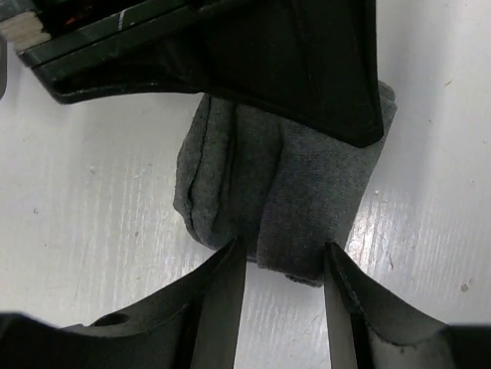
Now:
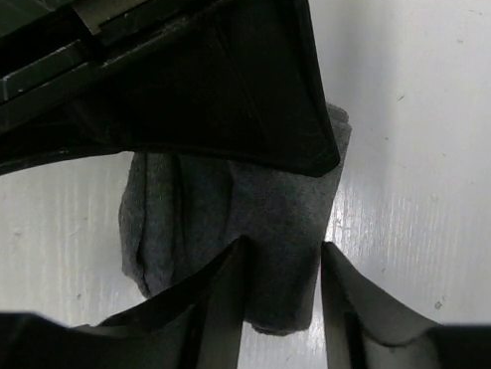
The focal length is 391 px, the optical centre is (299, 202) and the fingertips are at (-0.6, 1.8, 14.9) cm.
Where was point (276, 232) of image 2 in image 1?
[318, 189]
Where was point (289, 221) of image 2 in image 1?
[331, 180]
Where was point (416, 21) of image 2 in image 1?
[470, 12]
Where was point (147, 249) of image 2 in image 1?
[198, 188]
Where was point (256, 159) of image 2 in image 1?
[309, 121]
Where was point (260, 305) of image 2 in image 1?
[297, 257]
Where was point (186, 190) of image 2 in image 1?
[239, 144]
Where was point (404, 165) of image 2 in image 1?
[444, 148]
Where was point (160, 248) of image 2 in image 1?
[209, 189]
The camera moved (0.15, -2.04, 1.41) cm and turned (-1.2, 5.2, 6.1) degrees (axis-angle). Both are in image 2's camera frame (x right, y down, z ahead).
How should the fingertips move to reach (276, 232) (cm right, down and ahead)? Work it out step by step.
In image 1: (318, 189)
Lens distortion: small
With the camera's turn undone = (318, 189) rotated by (1.2, -5.2, -6.1) degrees = (281, 181)
Parallax in y = 181 - 232 = -51 px
Pixels from centre = 181 - 202 = -21 px
Depth = (focal length · move down - pixels from centre · move ahead) / parallax = (391 · (-2.04) - (-21) · 1.41) / (-51) = (-797.64 - (-29.61)) / (-51) = -768.03 / (-51) = 15.1 cm
Right of the camera = (x - centre x) · depth / focal length = (276 - 299) · 15.1 / 391 = -0.9 cm
Down from the camera = (y - centre y) · depth / focal length = (232 - 202) · 15.1 / 391 = 1.2 cm
Offset = (right, down, depth) - fingertips = (-0.9, 1.2, 15.1) - (-0.6, 1.8, 14.9) = (-0.3, -0.6, 0.2) cm
Between the fingers? maybe
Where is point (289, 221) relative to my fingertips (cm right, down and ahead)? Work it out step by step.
In image 1: (331, 180)
Lens distortion: small
With the camera's turn undone = (331, 180) rotated by (1.2, -5.2, -6.1) degrees = (293, 170)
Parallax in y = 170 - 221 = -51 px
Pixels from centre = 170 - 202 = -32 px
Depth = (focal length · move down - pixels from centre · move ahead) / parallax = (391 · (-2.04) - (-32) · 1.41) / (-51) = (-797.64 - (-45.12)) / (-51) = -752.52 / (-51) = 14.8 cm
Right of the camera = (x - centre x) · depth / focal length = (289 - 299) · 14.8 / 391 = -0.4 cm
Down from the camera = (y - centre y) · depth / focal length = (221 - 202) · 14.8 / 391 = 0.7 cm
Offset = (right, down, depth) - fingertips = (-0.4, 0.7, 14.8) - (-0.6, 1.8, 14.9) = (0.2, -1.1, -0.1) cm
Between the fingers? maybe
